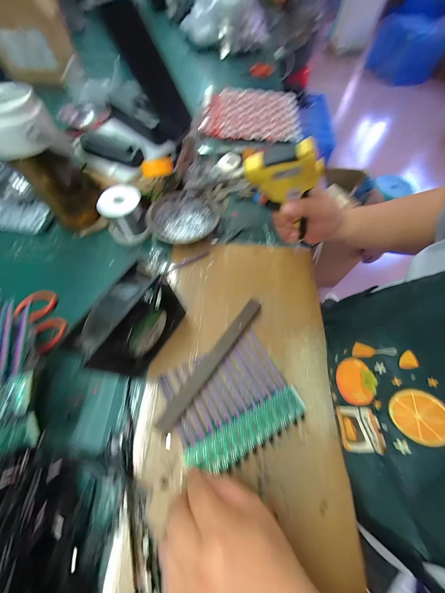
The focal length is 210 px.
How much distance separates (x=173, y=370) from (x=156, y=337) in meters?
0.058

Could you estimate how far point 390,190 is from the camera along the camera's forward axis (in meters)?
1.399

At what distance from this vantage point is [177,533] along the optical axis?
0.584 ft

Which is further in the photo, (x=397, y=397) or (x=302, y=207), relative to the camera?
(x=302, y=207)

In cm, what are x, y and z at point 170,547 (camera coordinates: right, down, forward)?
(-4.3, 20.7, 17.4)

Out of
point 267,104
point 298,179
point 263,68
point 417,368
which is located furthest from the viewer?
point 263,68

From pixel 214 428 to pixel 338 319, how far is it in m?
0.247

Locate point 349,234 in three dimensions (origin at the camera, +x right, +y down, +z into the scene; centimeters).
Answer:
(20.4, -9.9, 34.0)

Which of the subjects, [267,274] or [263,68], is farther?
[263,68]

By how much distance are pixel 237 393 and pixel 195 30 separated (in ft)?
4.298

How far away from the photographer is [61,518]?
0.701 feet

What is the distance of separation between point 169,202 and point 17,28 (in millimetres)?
722

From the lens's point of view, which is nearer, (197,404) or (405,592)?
(197,404)

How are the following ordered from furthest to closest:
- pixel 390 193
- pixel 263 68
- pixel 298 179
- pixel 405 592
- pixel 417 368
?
pixel 390 193 → pixel 263 68 → pixel 405 592 → pixel 298 179 → pixel 417 368

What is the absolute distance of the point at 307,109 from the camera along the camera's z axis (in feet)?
4.863

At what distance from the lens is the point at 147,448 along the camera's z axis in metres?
0.260

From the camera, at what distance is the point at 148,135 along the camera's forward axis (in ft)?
1.377

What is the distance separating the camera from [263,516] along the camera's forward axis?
0.615 ft

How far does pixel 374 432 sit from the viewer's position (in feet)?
0.736

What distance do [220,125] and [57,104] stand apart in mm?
582

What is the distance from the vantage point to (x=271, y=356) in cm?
30.9

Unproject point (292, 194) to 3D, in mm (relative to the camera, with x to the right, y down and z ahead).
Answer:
(92, -135, 280)

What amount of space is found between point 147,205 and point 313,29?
2151 millimetres
